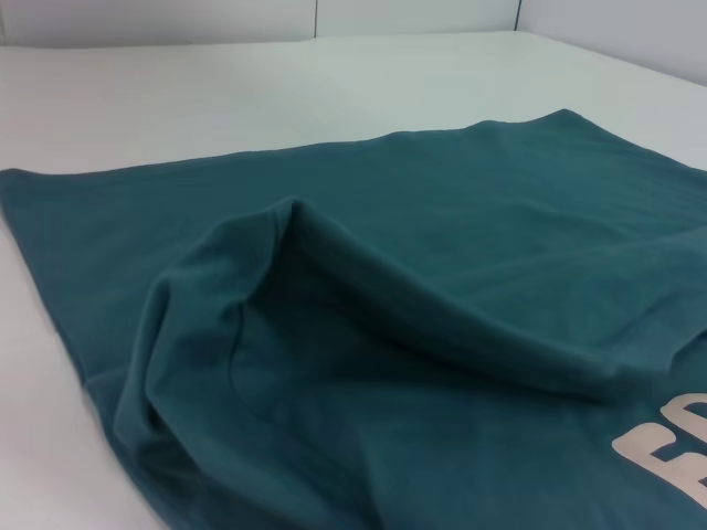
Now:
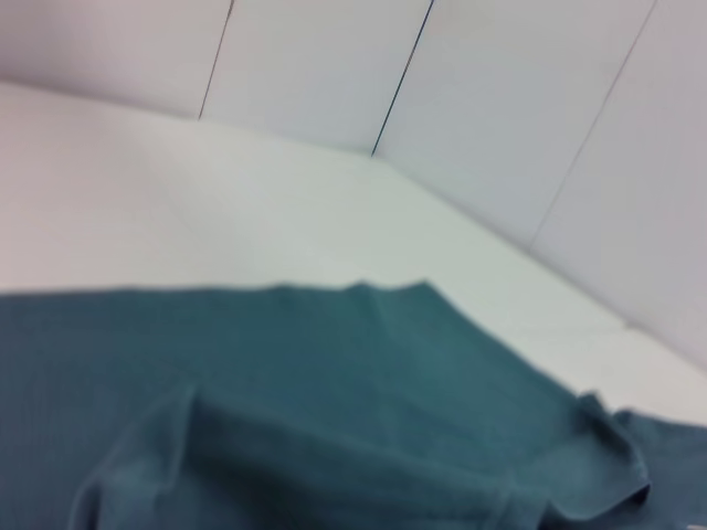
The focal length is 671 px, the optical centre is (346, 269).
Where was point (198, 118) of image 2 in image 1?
[311, 38]
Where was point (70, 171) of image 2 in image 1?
[184, 115]
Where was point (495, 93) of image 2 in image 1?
out of view
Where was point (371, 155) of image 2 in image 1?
[512, 30]
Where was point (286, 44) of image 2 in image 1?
out of view
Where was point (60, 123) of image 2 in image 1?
[170, 70]
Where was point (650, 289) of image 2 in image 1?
out of view
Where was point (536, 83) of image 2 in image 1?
out of view
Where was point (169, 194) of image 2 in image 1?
[291, 116]
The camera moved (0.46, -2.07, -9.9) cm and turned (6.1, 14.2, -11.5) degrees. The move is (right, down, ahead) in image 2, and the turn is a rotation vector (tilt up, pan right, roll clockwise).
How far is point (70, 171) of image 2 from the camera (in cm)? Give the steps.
In image 1: (184, 115)
Lens distortion: small
Corrected for the turn = (184, 115) rotated by (-6.1, -14.2, 11.5) degrees = (30, 130)
Shift in y = 130 - 171 = -41 px
Pixels from centre = 130 - 269 = -139 px
Depth = (focal length · move down - pixels from centre · move ahead) / shift = (671 · (-2.07) - (-139) · (-9.9)) / (-41) = (-1388.97 - 1376.1) / (-41) = -2765.07 / (-41) = 67.4 cm
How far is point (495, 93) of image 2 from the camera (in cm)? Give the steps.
In image 1: out of view, so can't triangulate
Estimated depth ≈ 111.0 cm
